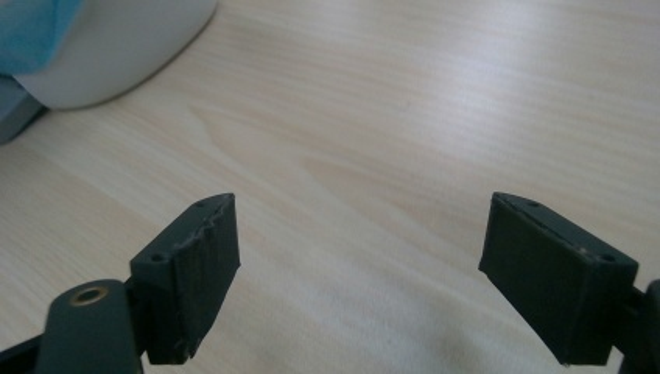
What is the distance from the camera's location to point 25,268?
0.491 feet

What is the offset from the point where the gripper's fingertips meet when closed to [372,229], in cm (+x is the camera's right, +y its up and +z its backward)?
(1.0, -1.3, -3.8)

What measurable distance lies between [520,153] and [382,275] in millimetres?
98

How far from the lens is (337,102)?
0.201m

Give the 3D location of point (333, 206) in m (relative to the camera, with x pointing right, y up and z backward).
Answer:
(0.002, -0.009, -0.159)

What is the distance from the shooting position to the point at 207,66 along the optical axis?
0.232 metres

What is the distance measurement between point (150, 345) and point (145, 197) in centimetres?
12.1

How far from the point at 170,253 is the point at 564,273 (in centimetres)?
7.7

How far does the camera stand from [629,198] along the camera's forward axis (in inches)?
6.01

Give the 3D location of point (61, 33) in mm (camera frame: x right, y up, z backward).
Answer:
(-139, 79, -174)

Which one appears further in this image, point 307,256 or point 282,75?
point 282,75

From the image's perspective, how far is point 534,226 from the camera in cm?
7.4

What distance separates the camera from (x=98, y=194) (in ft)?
0.562

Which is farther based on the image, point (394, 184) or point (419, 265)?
point (394, 184)

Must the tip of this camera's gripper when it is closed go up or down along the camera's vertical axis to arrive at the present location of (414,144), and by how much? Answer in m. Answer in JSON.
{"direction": "up", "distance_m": 0.029}

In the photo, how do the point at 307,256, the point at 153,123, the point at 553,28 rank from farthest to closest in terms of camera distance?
the point at 553,28 > the point at 153,123 > the point at 307,256

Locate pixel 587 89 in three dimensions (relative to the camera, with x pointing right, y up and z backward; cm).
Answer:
(15.1, 5.7, -19.6)

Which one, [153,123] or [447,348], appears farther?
[153,123]

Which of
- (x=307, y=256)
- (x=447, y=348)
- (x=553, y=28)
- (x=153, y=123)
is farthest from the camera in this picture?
(x=553, y=28)

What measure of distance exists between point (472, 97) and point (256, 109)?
0.418 ft

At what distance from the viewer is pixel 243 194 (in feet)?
0.545

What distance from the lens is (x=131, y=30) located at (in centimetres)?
20.2

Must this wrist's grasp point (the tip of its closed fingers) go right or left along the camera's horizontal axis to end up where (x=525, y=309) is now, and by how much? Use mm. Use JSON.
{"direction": "right", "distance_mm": 37}

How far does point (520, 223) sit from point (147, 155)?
18.2 centimetres

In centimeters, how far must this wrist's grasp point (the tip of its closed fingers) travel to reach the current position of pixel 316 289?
4.5

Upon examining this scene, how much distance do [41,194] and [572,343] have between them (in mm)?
226

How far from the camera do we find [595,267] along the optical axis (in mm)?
61
